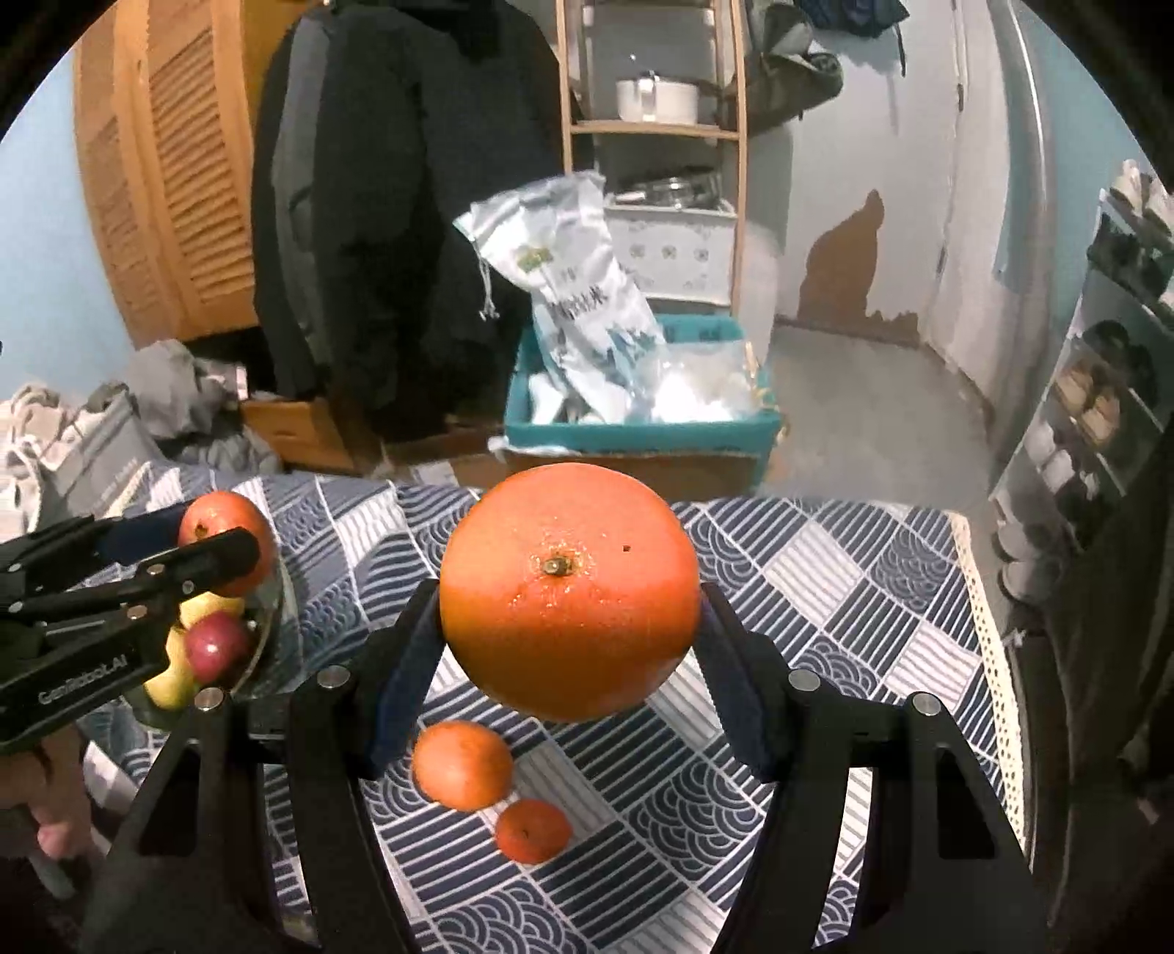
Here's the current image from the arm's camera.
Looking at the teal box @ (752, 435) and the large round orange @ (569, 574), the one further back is the teal box.
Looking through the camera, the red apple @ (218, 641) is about 11 inches away.
